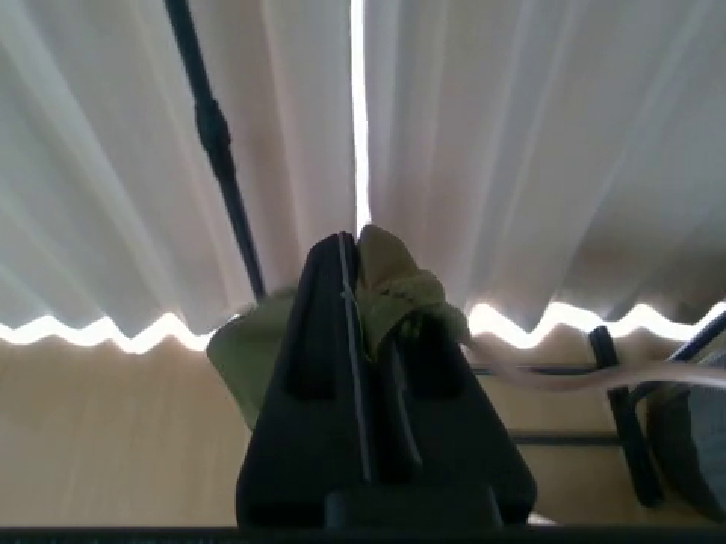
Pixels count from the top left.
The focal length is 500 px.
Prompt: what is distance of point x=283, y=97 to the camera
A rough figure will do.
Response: 0.74 m

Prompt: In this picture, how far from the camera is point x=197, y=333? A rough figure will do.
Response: 1.27 m

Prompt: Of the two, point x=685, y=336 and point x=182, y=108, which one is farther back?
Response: Point x=685, y=336

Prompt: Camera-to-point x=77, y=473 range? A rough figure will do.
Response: 1.11 m

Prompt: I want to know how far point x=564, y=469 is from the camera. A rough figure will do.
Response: 1.11 m

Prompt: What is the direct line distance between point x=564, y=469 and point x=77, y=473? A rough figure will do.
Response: 1.11 m

